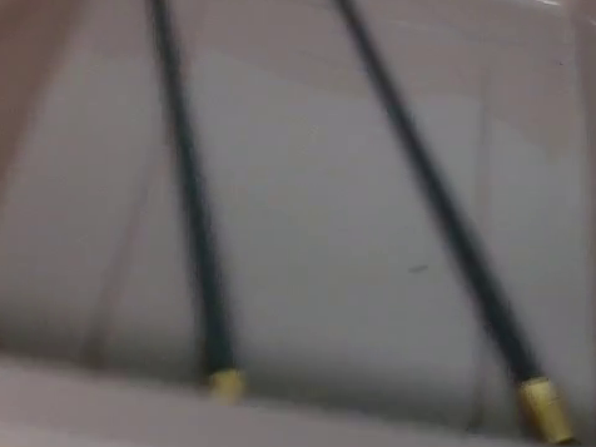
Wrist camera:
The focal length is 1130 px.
From the camera's point of view, is pixel [453, 74] more than 24 centimeters away?
(1) Yes
(2) No
(1)
What distance separates pixel [465, 105] from the camera?
(1) 38 centimeters
(2) 126 centimeters
(3) 21 centimeters
(4) 70 centimeters
(1)
Can you see whether pixel [184, 103] or pixel [425, 8] is farther from the camera?
(1) pixel [425, 8]
(2) pixel [184, 103]
(1)
